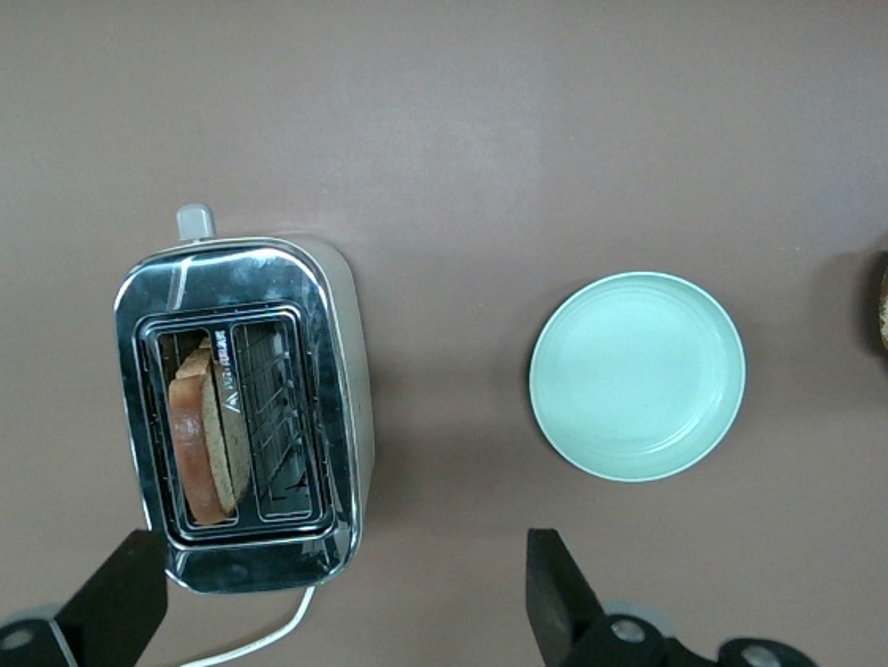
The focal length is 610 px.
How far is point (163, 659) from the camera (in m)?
0.642
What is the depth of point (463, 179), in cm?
57.1
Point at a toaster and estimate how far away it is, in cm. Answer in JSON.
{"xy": [267, 302], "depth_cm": 40.4}
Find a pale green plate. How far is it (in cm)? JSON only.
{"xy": [637, 367], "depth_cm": 57.9}
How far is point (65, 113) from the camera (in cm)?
57.7
